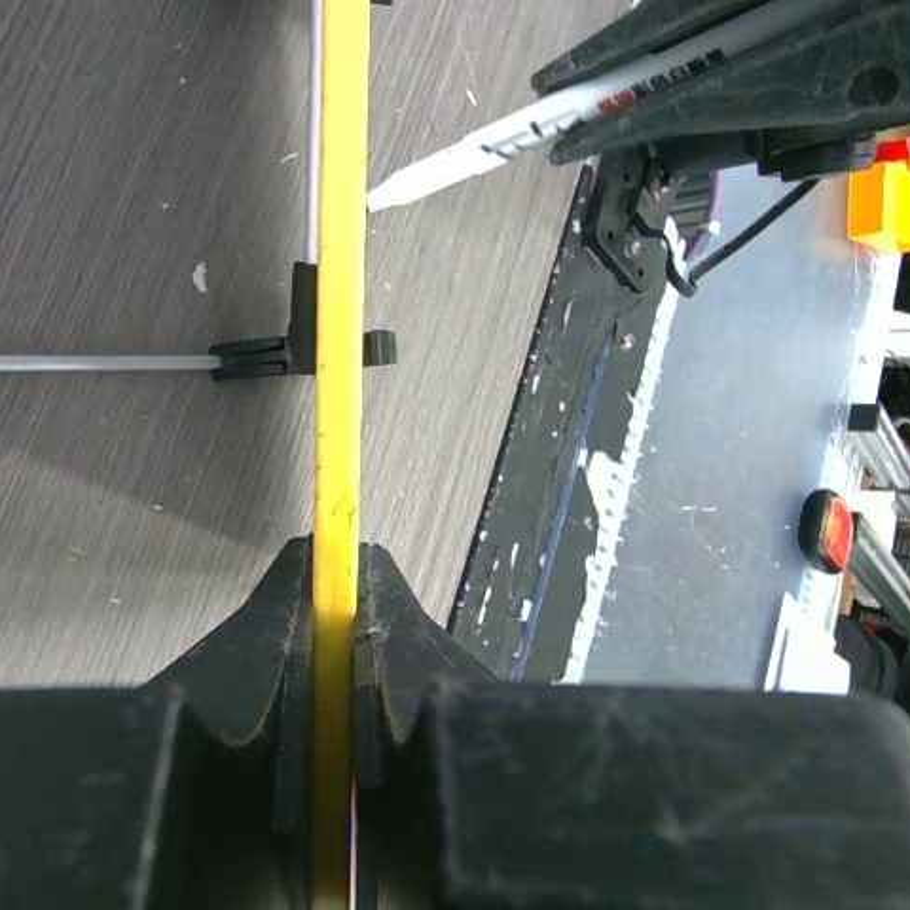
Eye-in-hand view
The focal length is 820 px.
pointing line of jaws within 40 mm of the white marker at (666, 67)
No
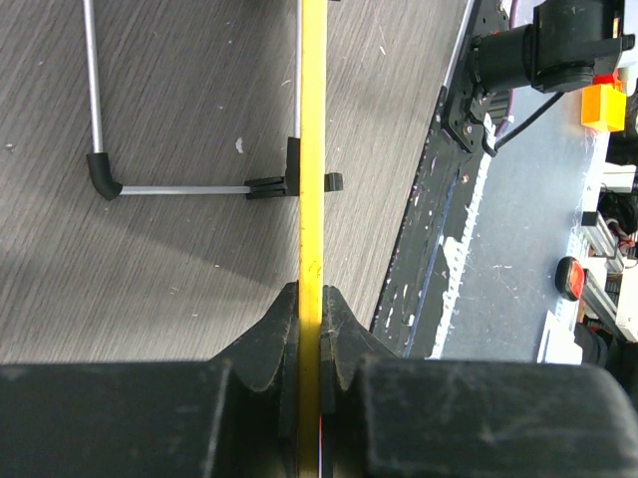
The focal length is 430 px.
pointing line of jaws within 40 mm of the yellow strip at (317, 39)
No
